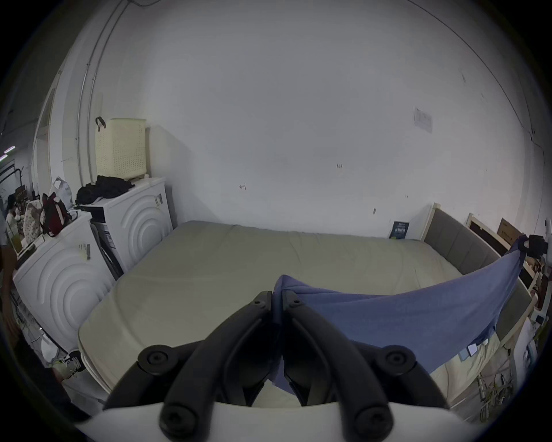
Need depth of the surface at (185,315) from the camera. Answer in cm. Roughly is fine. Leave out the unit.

48

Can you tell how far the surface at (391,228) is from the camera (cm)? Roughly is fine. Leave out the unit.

113

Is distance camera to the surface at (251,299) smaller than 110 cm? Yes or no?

yes

